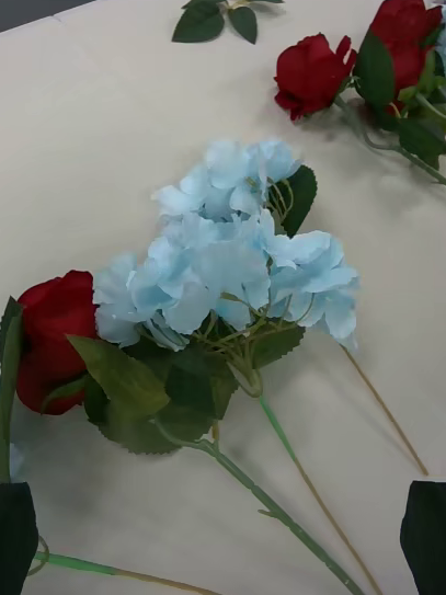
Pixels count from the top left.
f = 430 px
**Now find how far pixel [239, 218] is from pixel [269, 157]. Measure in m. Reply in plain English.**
Measured point to point, pixel [269, 157] and pixel [239, 218] are 0.063 metres apart.

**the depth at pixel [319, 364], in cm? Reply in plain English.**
The camera is separated from pixel [319, 364] by 34.5 centimetres.

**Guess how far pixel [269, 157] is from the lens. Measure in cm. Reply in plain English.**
Pixel [269, 157] lies at roughly 32.7 centimetres from the camera.

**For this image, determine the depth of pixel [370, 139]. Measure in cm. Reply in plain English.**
Seen from the camera, pixel [370, 139] lies at a depth of 45.9 centimetres.

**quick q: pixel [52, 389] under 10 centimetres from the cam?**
no

